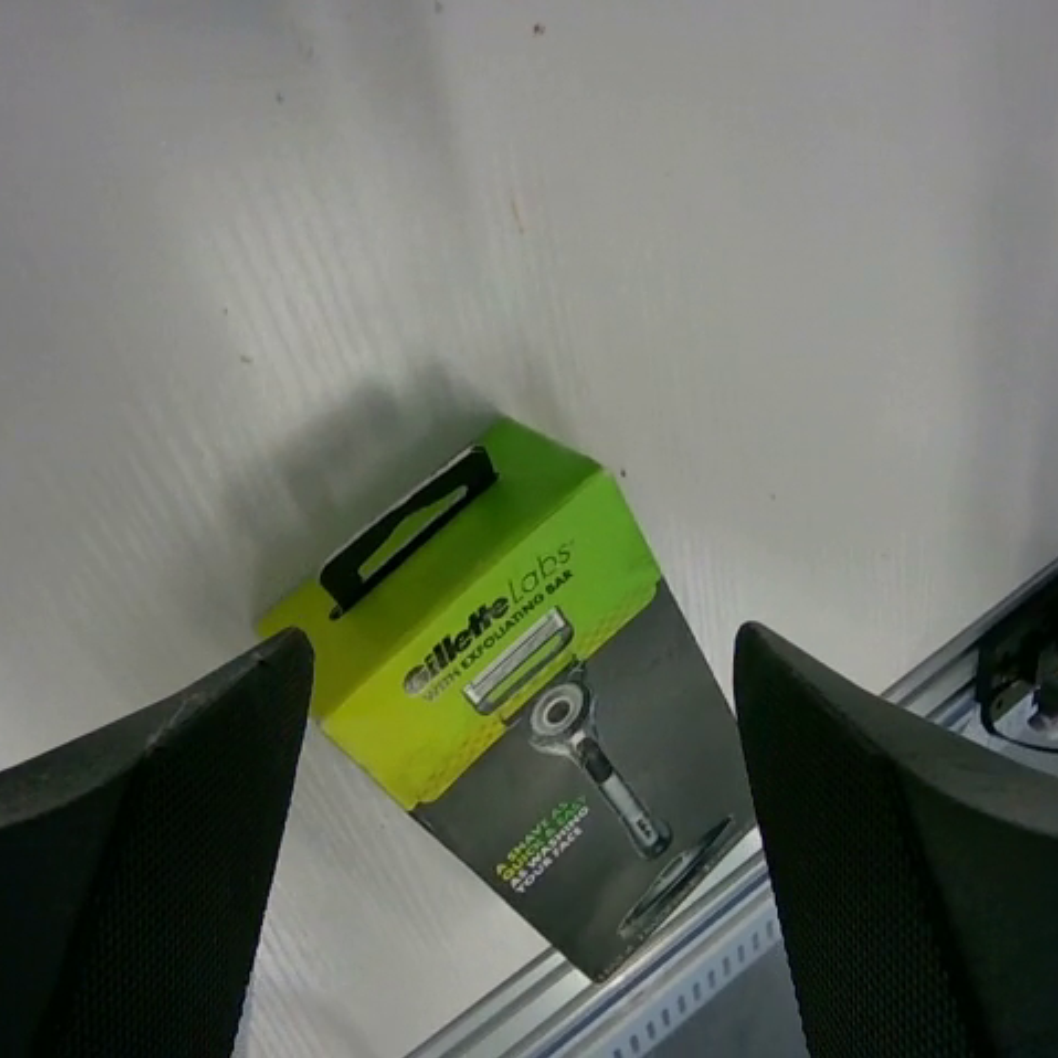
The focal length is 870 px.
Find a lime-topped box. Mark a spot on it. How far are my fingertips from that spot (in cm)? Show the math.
Where the fingertips would meet: at (513, 641), depth ≈ 14.9 cm
Lime-topped box: at (513, 674), depth ≈ 23.4 cm
Ahead = object depth − fingertip depth = 23.4 − 14.9 = 8.5 cm
Right of the fingertips ≈ -0.1 cm
Down from the fingertips ≈ 2.0 cm
Straight-line distance = √(ahead² + right² + down²) = √(8.5² + (-0.1)² + 2.0²) = 8.7 cm
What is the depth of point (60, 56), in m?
0.17
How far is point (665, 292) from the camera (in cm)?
28.1
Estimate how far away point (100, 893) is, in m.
0.08
